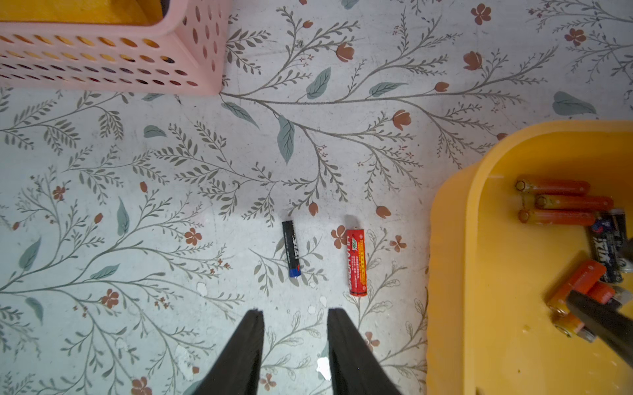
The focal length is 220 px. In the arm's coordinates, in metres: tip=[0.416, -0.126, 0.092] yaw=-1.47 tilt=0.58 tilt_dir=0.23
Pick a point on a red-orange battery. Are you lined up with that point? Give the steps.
Red-orange battery: pixel (357, 269)
Going straight down, the gripper lands at: (311, 271)
Offset right in the picture ≈ 0.036 m
Offset up in the picture ≈ 0.004 m
Picture right, in the arm's axes = (cos(yaw), sin(yaw)) = (cos(-1.47), sin(-1.47)) = (0.101, -0.995)
Picture up, in the arm's axes = (-sin(yaw), cos(yaw)) = (0.995, 0.101)
Move = offset right · picture right + offset up · picture up = 0.036 · (0.101, -0.995) + 0.004 · (0.995, 0.101) = (0.008, -0.035) m
Target = tip + move = (0.416, -0.126) + (0.008, -0.035) = (0.424, -0.161) m
Length of the move = √(0.008² + (-0.035)²) = 0.036 m
Lined up (within 0.02 m)? 0.036 ≥ 0.02, so no
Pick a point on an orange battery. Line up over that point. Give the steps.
Orange battery: pixel (530, 184)
Going straight down, the gripper lands at: (311, 271)
Offset right in the picture ≈ 0.169 m
Offset up in the picture ≈ 0.065 m
Picture right, in the arm's axes = (cos(yaw), sin(yaw)) = (cos(-1.47), sin(-1.47)) = (0.101, -0.995)
Picture up, in the arm's axes = (-sin(yaw), cos(yaw)) = (0.995, 0.101)
Move = offset right · picture right + offset up · picture up = 0.169 · (0.101, -0.995) + 0.065 · (0.995, 0.101) = (0.082, -0.162) m
Target = tip + move = (0.416, -0.126) + (0.082, -0.162) = (0.498, -0.288) m
Length of the move = √(0.082² + (-0.162)²) = 0.182 m
Lined up to begin with (within 0.02 m)? 0.182 ≥ 0.02, so no
